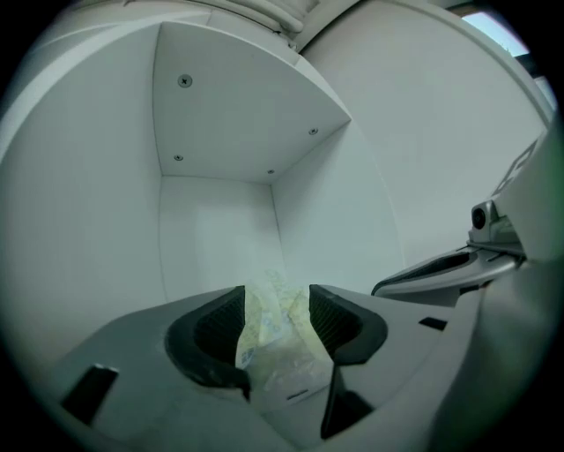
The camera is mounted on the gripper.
How far off is the surface at (322, 131) from whoever took this picture? Measure in cm. Format: JSON Answer: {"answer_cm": 19.3}
How far off is the surface at (346, 250) from whoever took this picture? Measure in cm. Format: JSON Answer: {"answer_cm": 20.2}
How far off is the surface at (305, 147) from whoever took this picture? Measure in cm. Format: JSON Answer: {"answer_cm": 23.0}
